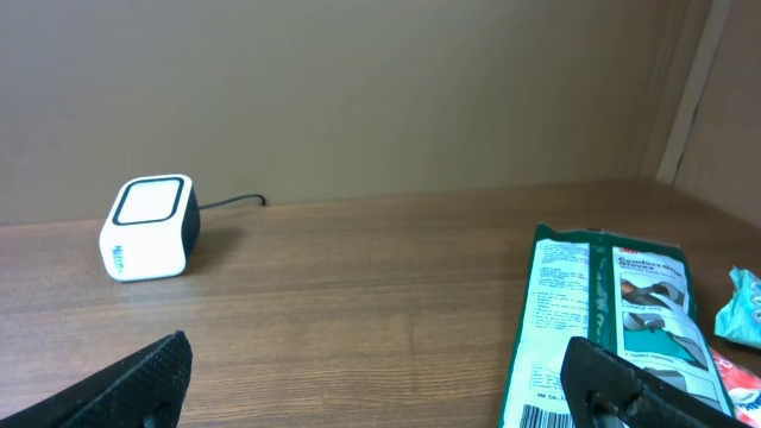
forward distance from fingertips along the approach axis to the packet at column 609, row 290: 20.4 cm
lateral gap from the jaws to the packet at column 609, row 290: 20.0 cm right
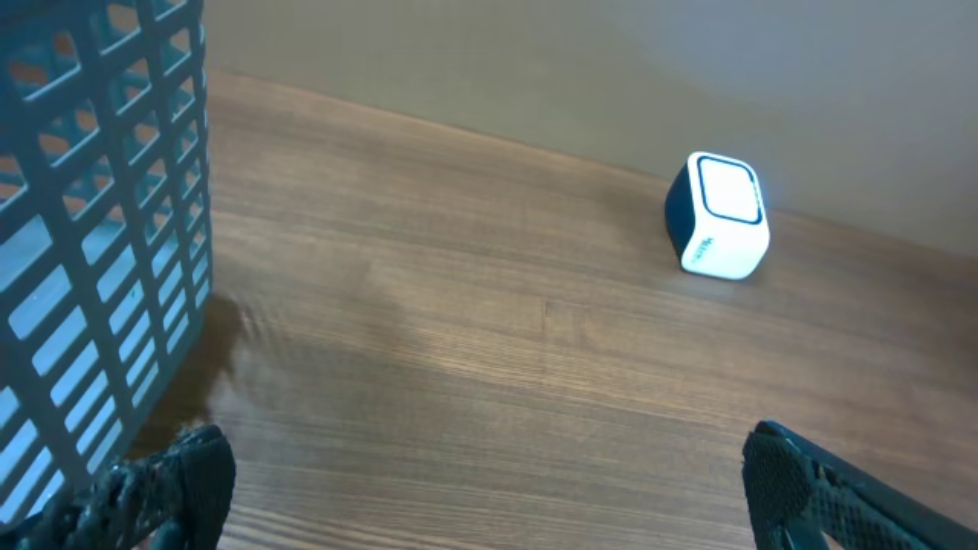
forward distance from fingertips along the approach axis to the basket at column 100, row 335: 10.2 cm
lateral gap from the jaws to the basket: 16.3 cm left
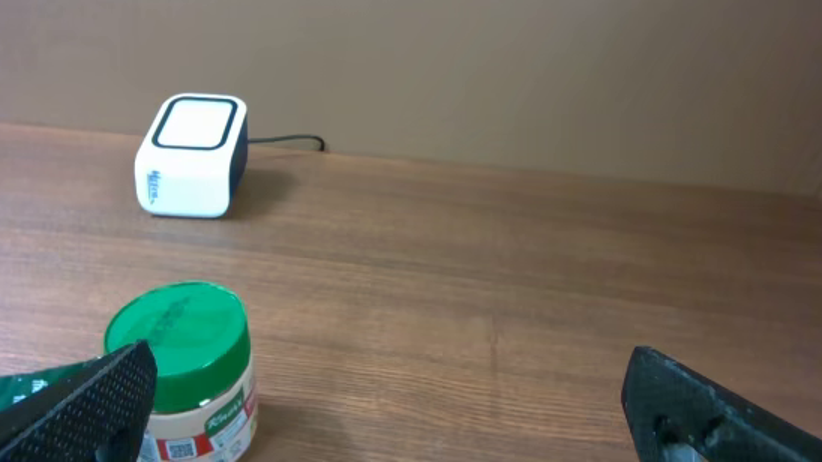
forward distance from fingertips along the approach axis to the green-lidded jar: 11.6 cm
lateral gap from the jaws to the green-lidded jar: 10.0 cm left
